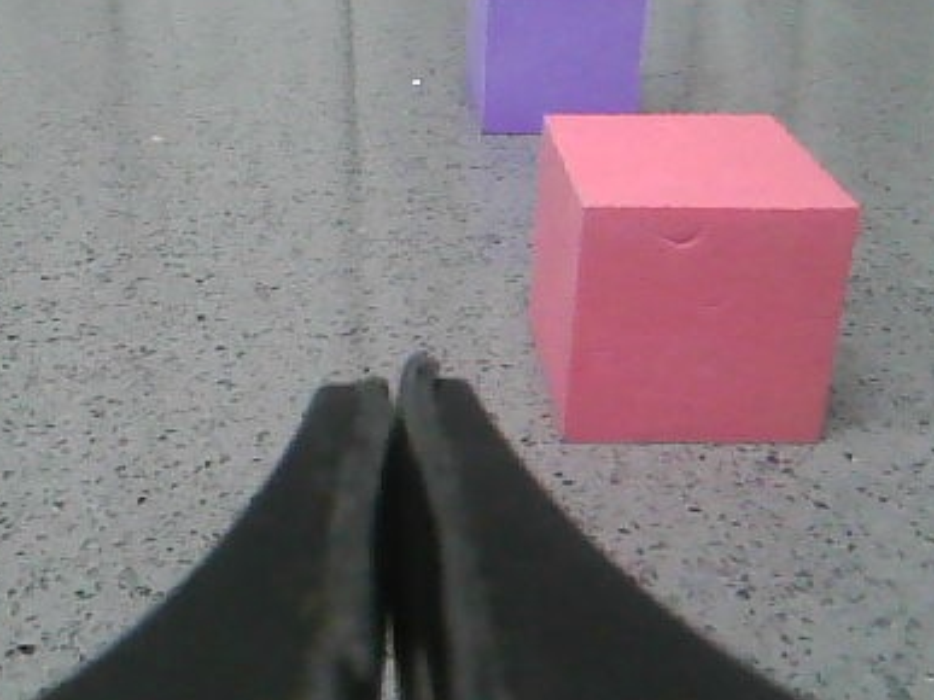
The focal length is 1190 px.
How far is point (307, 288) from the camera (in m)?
0.345
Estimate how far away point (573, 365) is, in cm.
26.9
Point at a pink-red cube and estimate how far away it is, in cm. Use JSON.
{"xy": [691, 232], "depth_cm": 25.6}
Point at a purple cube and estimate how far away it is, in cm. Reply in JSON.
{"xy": [558, 20], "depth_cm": 44.7}
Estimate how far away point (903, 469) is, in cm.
27.0
